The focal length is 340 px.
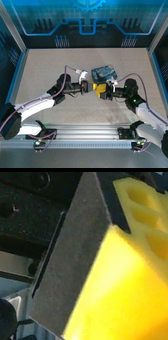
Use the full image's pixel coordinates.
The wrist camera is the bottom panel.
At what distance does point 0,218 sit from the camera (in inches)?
5.10

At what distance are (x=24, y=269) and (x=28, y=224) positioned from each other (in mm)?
24

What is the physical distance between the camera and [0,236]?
14.2cm

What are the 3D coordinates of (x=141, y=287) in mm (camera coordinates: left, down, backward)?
(-14, 8, -79)

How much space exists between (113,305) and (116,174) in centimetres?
4.5

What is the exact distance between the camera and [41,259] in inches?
5.60

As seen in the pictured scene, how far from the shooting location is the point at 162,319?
0.077 meters

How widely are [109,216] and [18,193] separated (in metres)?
0.053

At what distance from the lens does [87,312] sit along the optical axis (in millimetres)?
86

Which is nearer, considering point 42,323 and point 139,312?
point 139,312

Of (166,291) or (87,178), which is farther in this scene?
(87,178)

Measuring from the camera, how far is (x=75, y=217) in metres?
0.104

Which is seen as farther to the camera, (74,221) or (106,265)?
(74,221)

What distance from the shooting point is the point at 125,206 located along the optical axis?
0.307 ft

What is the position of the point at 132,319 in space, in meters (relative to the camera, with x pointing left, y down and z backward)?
(-0.012, 0.016, -0.081)

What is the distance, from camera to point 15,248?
0.146m

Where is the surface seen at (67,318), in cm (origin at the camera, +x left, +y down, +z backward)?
(0.4, 1.7, -9.1)

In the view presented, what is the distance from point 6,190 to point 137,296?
0.229ft

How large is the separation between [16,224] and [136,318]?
0.070m

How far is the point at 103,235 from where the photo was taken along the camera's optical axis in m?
0.084

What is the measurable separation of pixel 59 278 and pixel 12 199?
0.041 m
